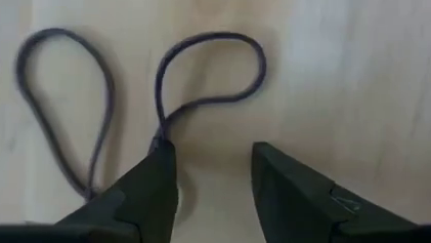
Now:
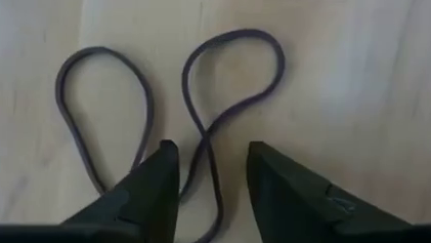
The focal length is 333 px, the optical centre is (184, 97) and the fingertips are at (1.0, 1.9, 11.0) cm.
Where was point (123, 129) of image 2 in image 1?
[85, 111]
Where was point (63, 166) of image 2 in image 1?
[28, 149]
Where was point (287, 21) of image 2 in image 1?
out of view
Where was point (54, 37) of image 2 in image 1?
[9, 22]
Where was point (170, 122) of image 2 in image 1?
[131, 104]
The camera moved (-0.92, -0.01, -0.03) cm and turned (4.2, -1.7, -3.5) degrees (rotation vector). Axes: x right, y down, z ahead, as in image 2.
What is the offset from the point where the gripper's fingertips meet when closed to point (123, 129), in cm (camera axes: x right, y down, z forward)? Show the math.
Same point in image 1: (85, 111)
Lens distortion: small
With the camera's turn undone = (85, 111) rotated by (-4.2, 1.7, 3.5) degrees = (94, 130)
Shift in x = 94 − 123 = -29 px
Pixels from centre = 94 − 184 = -90 px
Depth = (focal length × move right − pixels from centre × move ahead) / shift = (333 × (-0.92) − (-90) × (-0.03)) / (-29) = (-306.36 − 2.7) / (-29) = -309.06 / (-29) = 10.7 cm
Right of the camera = (x − centre x) × depth / focal length = (123 − 184) × 10.7 / 333 = -2.0 cm
Down from the camera = (y − centre y) × depth / focal length = (129 − 97) × 10.7 / 333 = 1.0 cm
From the fingertips = (right, down, depth) − fingertips = (-2.0, 1.0, 10.7) − (1.0, 1.9, 11.0) = (-3.0, -0.9, -0.3) cm
Between the fingers? maybe
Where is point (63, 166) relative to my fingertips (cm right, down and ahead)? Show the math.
Same point in image 1: (28, 149)
Lens distortion: small
With the camera's turn undone = (28, 149) rotated by (-4.2, 1.7, 3.5) degrees = (34, 164)
Shift in x = 34 − 63 = -29 px
Pixels from centre = 34 − 184 = -150 px
Depth = (focal length × move right − pixels from centre × move ahead) / shift = (333 × (-0.92) − (-150) × (-0.03)) / (-29) = (-306.36 − 4.5) / (-29) = -310.86 / (-29) = 10.7 cm
Right of the camera = (x − centre x) × depth / focal length = (63 − 184) × 10.7 / 333 = -3.9 cm
Down from the camera = (y − centre y) × depth / focal length = (166 − 97) × 10.7 / 333 = 2.2 cm
From the fingertips = (right, down, depth) − fingertips = (-3.9, 2.2, 10.7) − (1.0, 1.9, 11.0) = (-4.9, 0.3, -0.3) cm
Between the fingers? maybe
